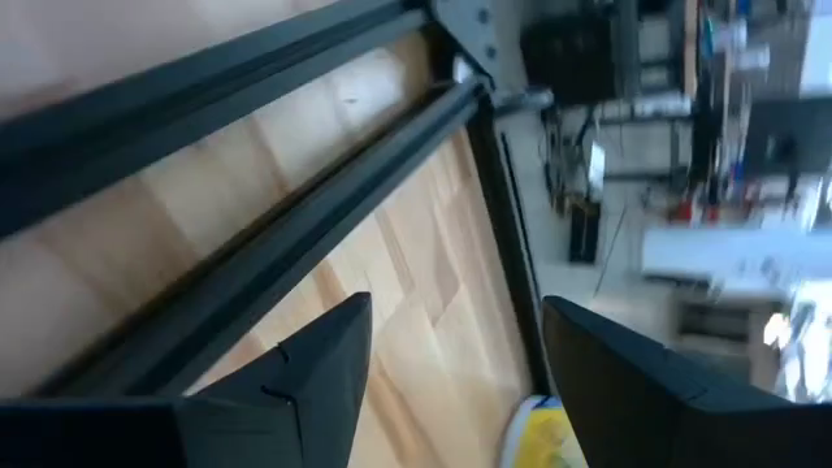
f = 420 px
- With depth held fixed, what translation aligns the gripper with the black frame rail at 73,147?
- 88 mm left, then 43 mm up
